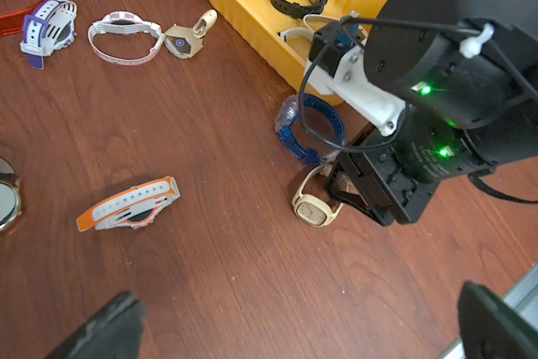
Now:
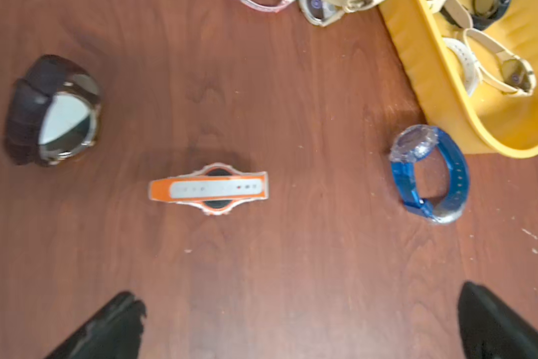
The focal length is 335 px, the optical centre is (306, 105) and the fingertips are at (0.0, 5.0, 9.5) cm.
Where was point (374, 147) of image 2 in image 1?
[263, 128]
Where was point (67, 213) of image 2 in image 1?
[14, 274]
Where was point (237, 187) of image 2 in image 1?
[146, 191]
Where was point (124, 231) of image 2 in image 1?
[69, 269]
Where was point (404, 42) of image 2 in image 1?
[256, 44]
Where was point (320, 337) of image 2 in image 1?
[263, 287]
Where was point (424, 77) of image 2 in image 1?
[278, 61]
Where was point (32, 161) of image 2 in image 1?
out of view
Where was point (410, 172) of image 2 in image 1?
[289, 133]
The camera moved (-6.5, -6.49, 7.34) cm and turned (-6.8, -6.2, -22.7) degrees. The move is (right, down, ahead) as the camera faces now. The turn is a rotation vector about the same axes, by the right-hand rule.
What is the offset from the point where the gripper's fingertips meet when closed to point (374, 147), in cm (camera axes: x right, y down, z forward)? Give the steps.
Match in image 1: (263, 128)
Lens distortion: small
With the camera's turn undone = (263, 128) rotated by (6.8, 6.2, 22.7) degrees = (301, 78)
Disparity in x = 301 − 374 = -73 px
Pixels from centre = 301 − 306 = -5 px
Depth = (focal length × move right − pixels from centre × move ahead) / disparity = (335 × (-6.5) − (-5) × 7.34) / (-73) = (-2177.5 − (-36.7)) / (-73) = -2140.8 / (-73) = 29.3 cm
Right of the camera ≈ 6.0 cm
Down from the camera ≈ 3.4 cm
From the fingertips = (right, down, depth) − fingertips = (6.0, 3.4, 29.3) − (0.0, 5.0, 9.5) = (6.0, -1.6, 19.8) cm
Would closing now pinch that exact spot? no
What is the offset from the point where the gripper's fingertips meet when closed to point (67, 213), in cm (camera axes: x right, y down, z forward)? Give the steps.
Match in image 1: (14, 274)
Lens distortion: small
With the camera's turn undone = (14, 274) rotated by (6.8, 6.2, 22.7) degrees = (50, 113)
Disparity in y = 113 − 213 = -100 px
Pixels from centre = 113 − 105 = 8 px
Depth = (focal length × move down − pixels from centre × move ahead) / disparity = (335 × (-6.49) − 8 × 7.34) / (-100) = (-2174.15 − 58.72) / (-100) = -2232.87 / (-100) = 22.3 cm
Right of the camera ≈ -16.0 cm
Down from the camera ≈ 6.8 cm
From the fingertips = (right, down, depth) − fingertips = (-16.0, 6.8, 22.3) − (0.0, 5.0, 9.5) = (-16.0, 1.8, 12.8) cm
Would closing now pinch that exact spot? no
